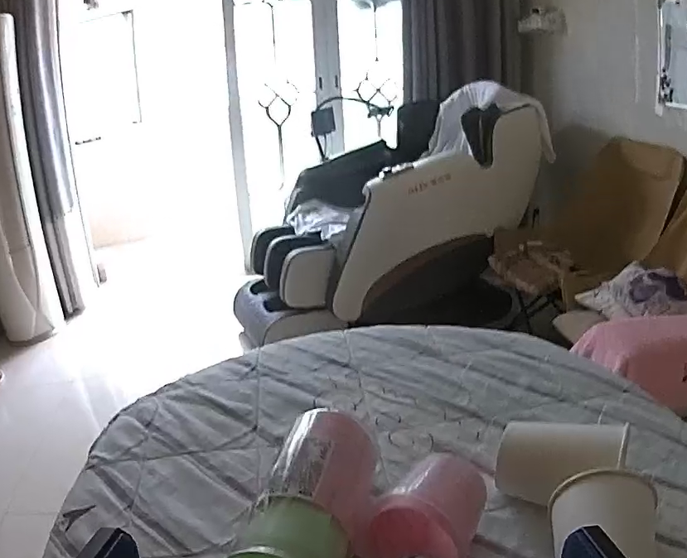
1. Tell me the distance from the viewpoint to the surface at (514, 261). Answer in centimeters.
Looks like 186.2 centimeters.
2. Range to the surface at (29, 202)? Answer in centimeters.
That's 219.1 centimeters.
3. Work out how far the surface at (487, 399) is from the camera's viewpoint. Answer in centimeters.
I'd say 44.1 centimeters.
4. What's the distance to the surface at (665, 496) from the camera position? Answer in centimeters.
About 30.2 centimeters from the camera.
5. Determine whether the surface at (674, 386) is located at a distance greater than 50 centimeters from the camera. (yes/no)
Yes.
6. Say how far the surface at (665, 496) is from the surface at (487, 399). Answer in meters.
My estimate is 0.185 meters.
